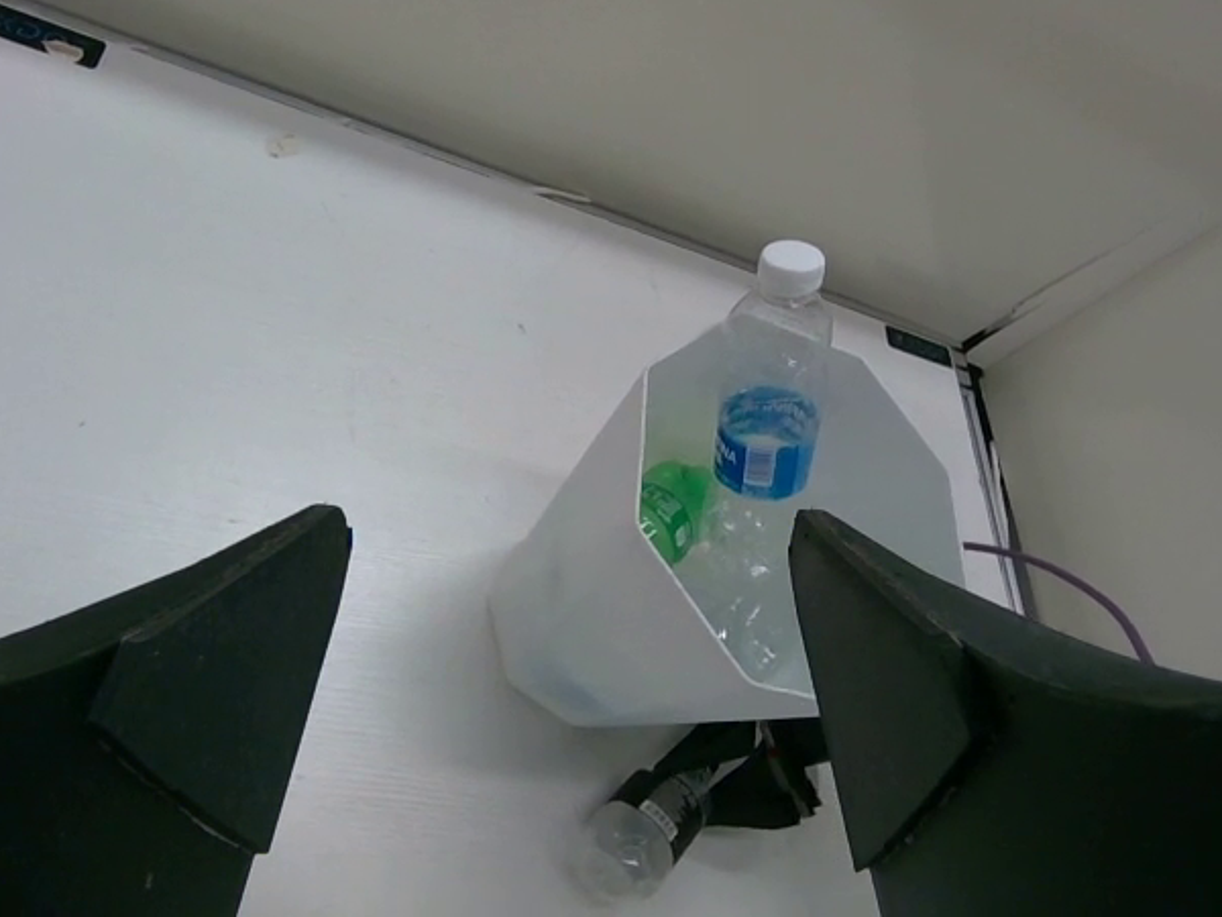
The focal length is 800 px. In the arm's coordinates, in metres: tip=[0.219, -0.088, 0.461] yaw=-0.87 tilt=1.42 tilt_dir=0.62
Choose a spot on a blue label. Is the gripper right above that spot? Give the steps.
Blue label: at (768, 426)
Where the gripper would land: (246, 773)
Error right in the image ~ 0.210 m
Error up in the image ~ 0.168 m
Image right, in the arm's axes = (cos(yaw), sin(yaw)) = (cos(-0.87), sin(-0.87)) = (0.645, -0.764)
Image up, in the arm's axes = (-sin(yaw), cos(yaw)) = (0.764, 0.645)
Move = error right * image right + error up * image up = 0.210 * (0.645, -0.764) + 0.168 * (0.764, 0.645) = (0.264, -0.052) m
Target = tip + move = (0.219, -0.088) + (0.264, -0.052) = (0.483, -0.140) m
Length of the move = sqrt(0.264**2 + (-0.052)**2) = 0.269 m
Lined up (within 0.02 m)? 0.269 >= 0.02, so no
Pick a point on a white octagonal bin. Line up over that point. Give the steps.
White octagonal bin: at (605, 642)
Where the gripper would land: (246, 773)
Error right in the image ~ 0.147 m
Error up in the image ~ 0.056 m
Image right, in the arm's axes = (cos(yaw), sin(yaw)) = (cos(-0.87), sin(-0.87)) = (0.645, -0.764)
Image up, in the arm's axes = (-sin(yaw), cos(yaw)) = (0.764, 0.645)
Move = error right * image right + error up * image up = 0.147 * (0.645, -0.764) + 0.056 * (0.764, 0.645) = (0.138, -0.076) m
Target = tip + move = (0.219, -0.088) + (0.138, -0.076) = (0.357, -0.164) m
Length of the move = sqrt(0.138**2 + (-0.076)**2) = 0.158 m
Already lined up (within 0.02 m)? 0.158 >= 0.02, so no
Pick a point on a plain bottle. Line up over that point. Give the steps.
Plain bottle: at (734, 571)
Where the gripper would land: (246, 773)
Error right in the image ~ 0.265 m
Error up in the image ~ 0.127 m
Image right, in the arm's axes = (cos(yaw), sin(yaw)) = (cos(-0.87), sin(-0.87)) = (0.645, -0.764)
Image up, in the arm's axes = (-sin(yaw), cos(yaw)) = (0.764, 0.645)
Move = error right * image right + error up * image up = 0.265 * (0.645, -0.764) + 0.127 * (0.764, 0.645) = (0.268, -0.121) m
Target = tip + move = (0.219, -0.088) + (0.268, -0.121) = (0.487, -0.209) m
Length of the move = sqrt(0.268**2 + (-0.121)**2) = 0.294 m
Already lined up (within 0.02 m)? 0.294 >= 0.02, so no
